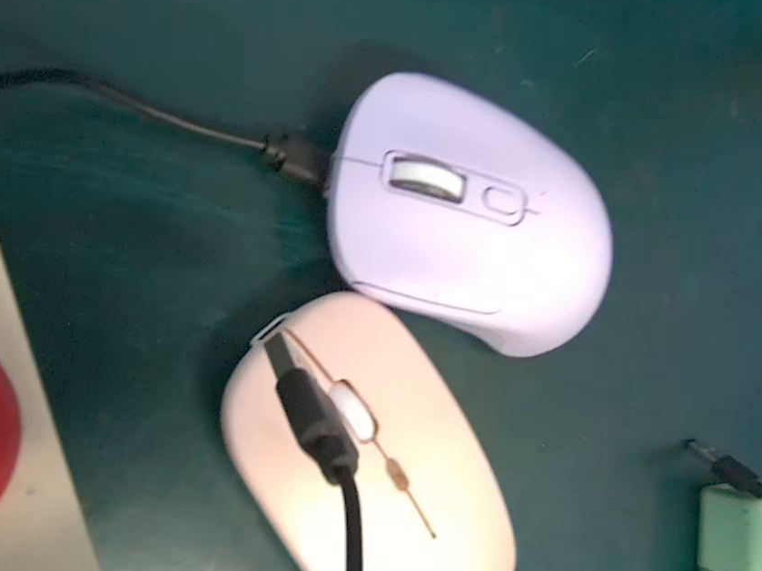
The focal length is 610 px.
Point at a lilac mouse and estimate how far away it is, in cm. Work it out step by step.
Position in the image: (470, 212)
Edge pixels: (429, 315), (515, 116)
Size in pixels = √((515 - 429)² + (315 - 116)²) = 217 px
Physical size ≈ 5.6 cm
Distance = focal length · physical size / size in pixels = 610 · 5.6 / 217 = 15.7 cm
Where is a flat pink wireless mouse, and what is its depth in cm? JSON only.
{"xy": [395, 531], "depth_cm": 14.5}
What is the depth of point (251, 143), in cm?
14.9
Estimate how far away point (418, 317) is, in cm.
18.1
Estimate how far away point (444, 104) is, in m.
0.155
